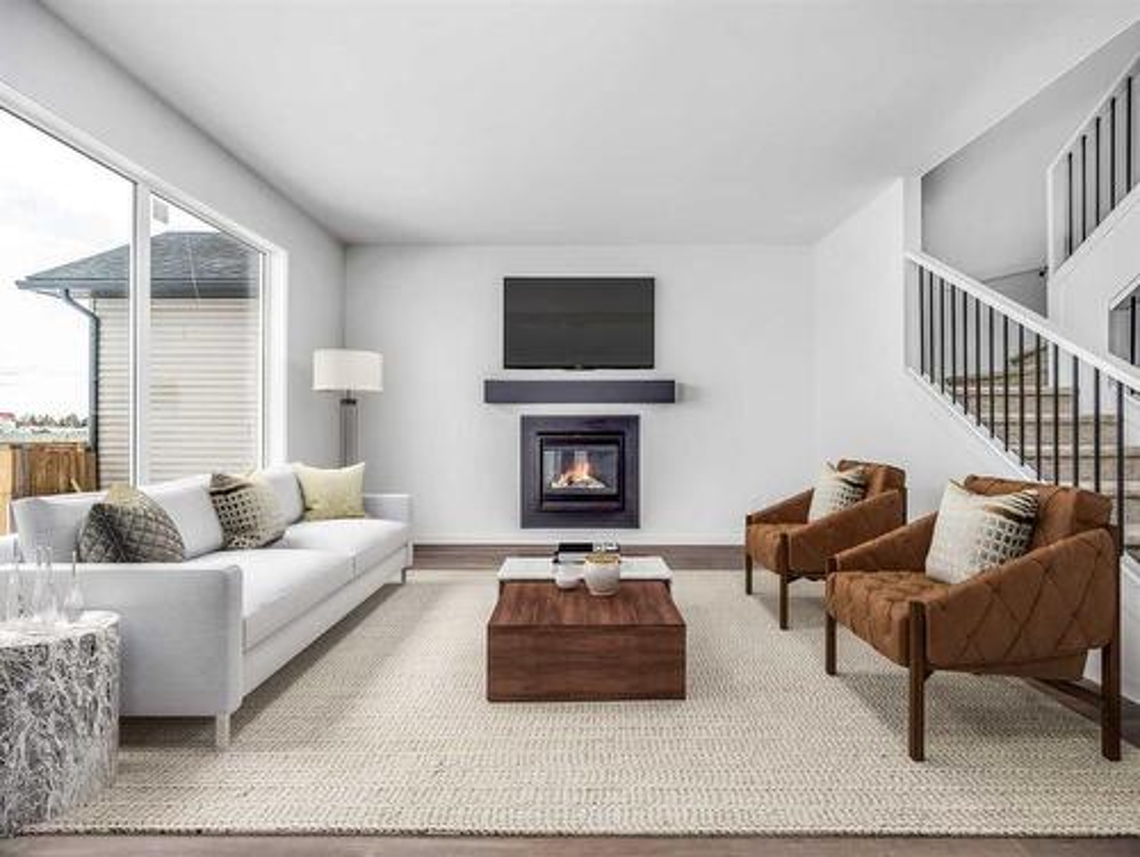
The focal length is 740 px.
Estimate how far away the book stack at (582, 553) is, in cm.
380.5
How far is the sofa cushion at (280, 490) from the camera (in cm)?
454.3
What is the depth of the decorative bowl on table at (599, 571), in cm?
328.7
